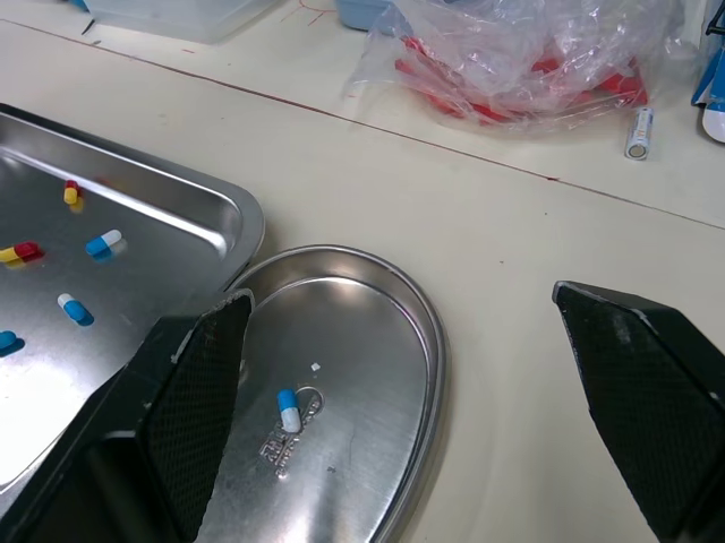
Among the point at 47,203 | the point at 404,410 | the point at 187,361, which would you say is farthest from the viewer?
the point at 47,203

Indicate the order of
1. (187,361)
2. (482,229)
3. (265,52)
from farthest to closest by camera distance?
1. (265,52)
2. (482,229)
3. (187,361)

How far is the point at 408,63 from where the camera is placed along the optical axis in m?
0.334

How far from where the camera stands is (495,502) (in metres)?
0.167

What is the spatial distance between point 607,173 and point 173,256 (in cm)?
28.2

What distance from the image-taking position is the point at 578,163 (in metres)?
0.300

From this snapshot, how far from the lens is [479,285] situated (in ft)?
0.773

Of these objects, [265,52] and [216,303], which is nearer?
[216,303]

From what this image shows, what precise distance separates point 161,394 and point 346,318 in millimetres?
164

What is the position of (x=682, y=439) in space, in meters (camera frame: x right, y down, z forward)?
(0.046, 0.024, 0.064)

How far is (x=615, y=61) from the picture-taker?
0.924 feet

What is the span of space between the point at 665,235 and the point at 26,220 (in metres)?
0.399

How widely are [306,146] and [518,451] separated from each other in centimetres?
24.6

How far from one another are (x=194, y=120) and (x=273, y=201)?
0.424ft

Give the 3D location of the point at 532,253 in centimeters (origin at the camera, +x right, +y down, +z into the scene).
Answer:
(9.5, -1.0, 25.0)

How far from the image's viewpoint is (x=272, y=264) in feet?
0.750

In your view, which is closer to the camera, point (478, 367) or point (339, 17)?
point (478, 367)

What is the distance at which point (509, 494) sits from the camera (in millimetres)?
168

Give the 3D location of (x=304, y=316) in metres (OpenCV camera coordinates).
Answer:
(-0.031, 0.022, 0.226)

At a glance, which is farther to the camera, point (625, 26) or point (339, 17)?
point (339, 17)

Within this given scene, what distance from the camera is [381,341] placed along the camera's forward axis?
0.211 metres

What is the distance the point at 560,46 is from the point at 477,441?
244 mm

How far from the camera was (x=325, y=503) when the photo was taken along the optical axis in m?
0.171
